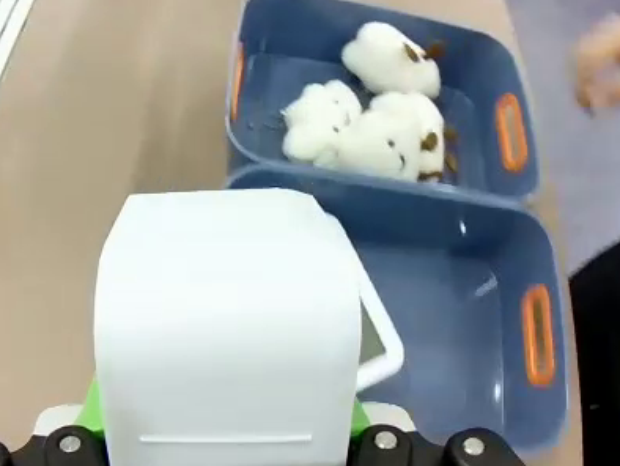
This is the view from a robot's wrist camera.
depth reading for the spot at pixel [169, 413] (centimetres):
9.0
range to the spot at pixel [254, 32] (centimetres):
53.9
lens-to-spot at pixel [431, 137] distance (centimetres):
50.4
estimated depth of the spot at pixel [79, 25] (centimetres):
57.0
estimated depth of the spot at pixel [351, 203] (centimetres):
45.8
